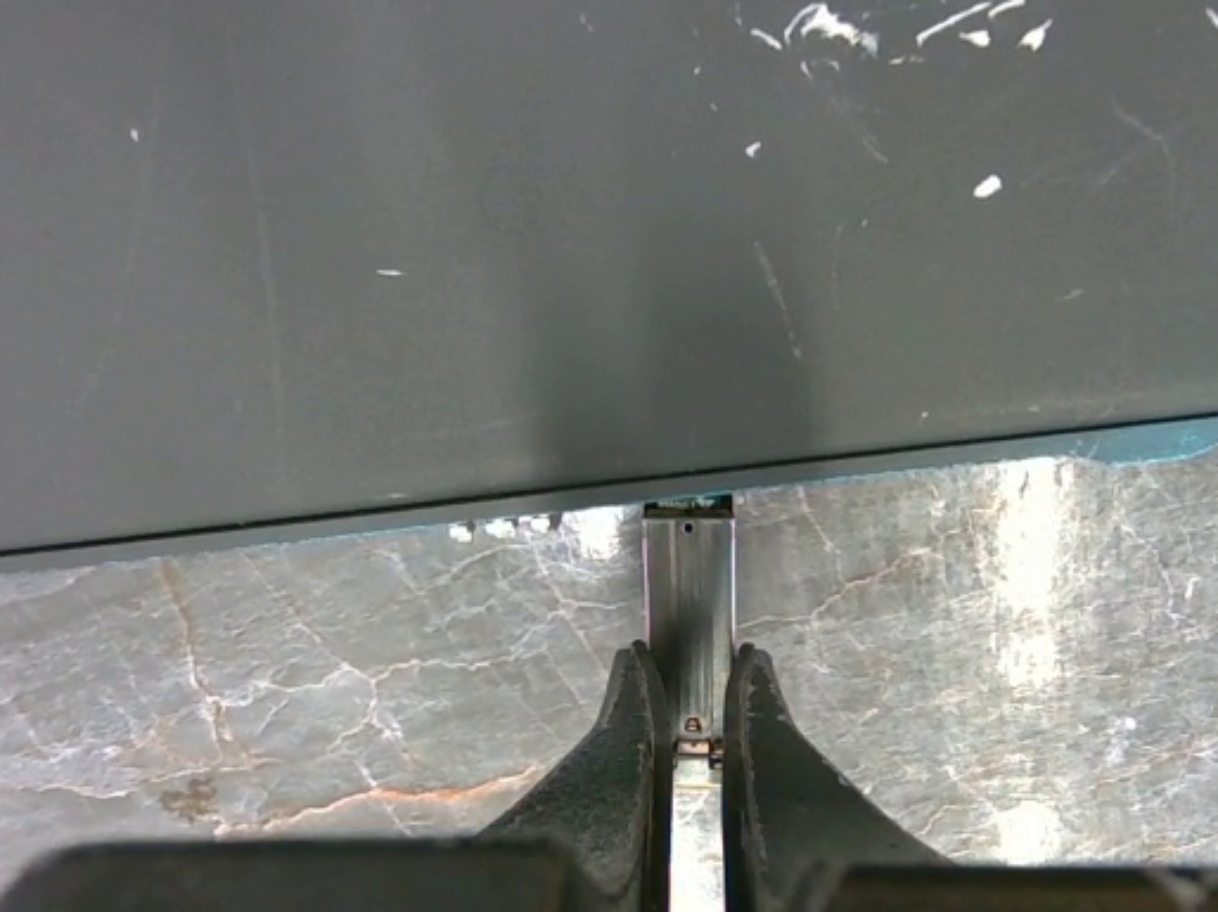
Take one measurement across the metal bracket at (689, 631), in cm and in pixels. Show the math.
Real size: about 1.3 cm
Opposite edges: (648, 631), (733, 631)
Size in pixels = 733 - 648 = 85 px
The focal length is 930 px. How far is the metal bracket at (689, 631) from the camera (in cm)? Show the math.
Distance = focal length * real size / size in pixels = 930 * 1.3 / 85 = 14.2 cm
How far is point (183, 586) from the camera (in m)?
0.166
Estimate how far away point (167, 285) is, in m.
0.101
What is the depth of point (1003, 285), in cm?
9.9
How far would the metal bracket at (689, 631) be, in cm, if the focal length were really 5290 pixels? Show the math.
Distance = focal length * real size / size in pixels = 5290 * 1.3 / 85 = 80.9 cm
